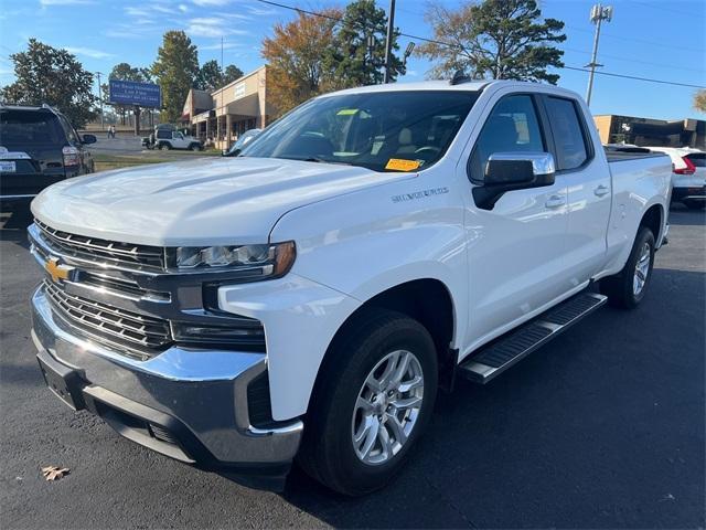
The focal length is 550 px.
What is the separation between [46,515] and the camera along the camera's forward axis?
2482mm

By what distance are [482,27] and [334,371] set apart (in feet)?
142

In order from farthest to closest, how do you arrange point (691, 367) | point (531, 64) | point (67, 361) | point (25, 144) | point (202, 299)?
point (531, 64) > point (25, 144) > point (691, 367) > point (67, 361) > point (202, 299)

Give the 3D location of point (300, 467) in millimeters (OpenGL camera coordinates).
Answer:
(-239, -924, -2529)

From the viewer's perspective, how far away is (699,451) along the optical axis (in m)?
3.15

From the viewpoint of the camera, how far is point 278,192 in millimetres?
2365

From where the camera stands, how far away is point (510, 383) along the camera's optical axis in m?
3.94

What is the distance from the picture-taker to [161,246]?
79.4 inches

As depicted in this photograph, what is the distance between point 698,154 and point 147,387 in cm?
1711

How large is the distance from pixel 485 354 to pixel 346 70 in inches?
1355

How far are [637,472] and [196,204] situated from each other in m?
2.60

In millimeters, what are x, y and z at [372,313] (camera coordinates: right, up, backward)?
(87, -217, -2500)

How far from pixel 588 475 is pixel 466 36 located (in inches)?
1734

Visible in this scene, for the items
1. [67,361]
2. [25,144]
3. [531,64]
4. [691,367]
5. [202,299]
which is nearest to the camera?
[202,299]

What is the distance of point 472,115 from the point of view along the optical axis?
316 centimetres

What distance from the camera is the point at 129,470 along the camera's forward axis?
9.22 feet

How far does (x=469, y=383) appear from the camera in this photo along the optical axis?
12.9 ft

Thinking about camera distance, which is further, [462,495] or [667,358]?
[667,358]

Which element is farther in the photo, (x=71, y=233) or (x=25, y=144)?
(x=25, y=144)

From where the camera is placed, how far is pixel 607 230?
4648 millimetres

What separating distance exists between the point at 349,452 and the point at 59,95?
41.8 metres

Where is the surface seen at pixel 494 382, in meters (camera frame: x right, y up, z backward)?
(1.01, -0.84, -3.95)

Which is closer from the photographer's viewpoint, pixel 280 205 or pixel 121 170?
pixel 280 205
